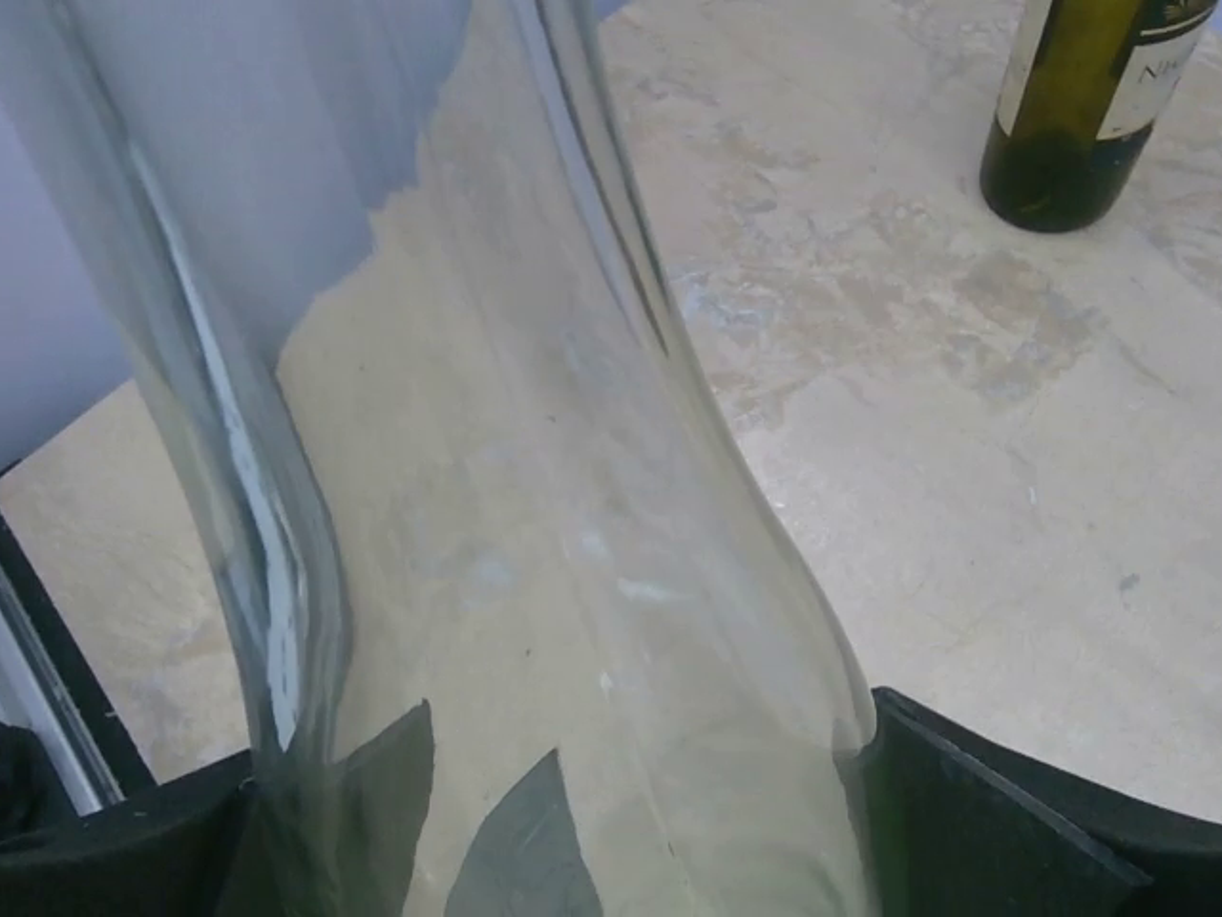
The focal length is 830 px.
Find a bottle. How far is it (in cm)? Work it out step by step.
Location: (1098, 48)
Edge pixels: (1009, 62), (1151, 129)
Span in pixels = √((1151 - 1009)² + (129 - 62)²) = 157 px
Real span ≈ 7.2 cm
Distance from the camera = focal length · real span / span in pixels = 830 · 7.2 / 157 = 38.1 cm
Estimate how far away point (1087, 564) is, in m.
0.36
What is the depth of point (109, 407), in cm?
48.7
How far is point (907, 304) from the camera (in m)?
0.44
